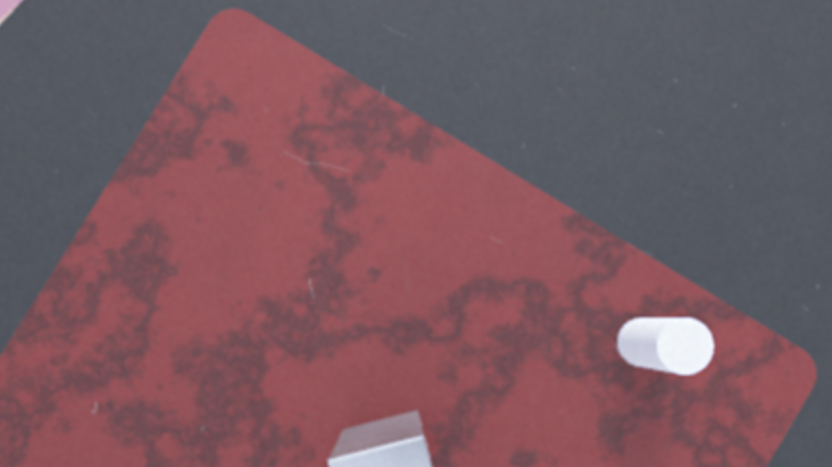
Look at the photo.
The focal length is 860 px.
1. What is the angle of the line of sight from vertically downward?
6 degrees
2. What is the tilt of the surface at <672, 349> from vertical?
89 degrees
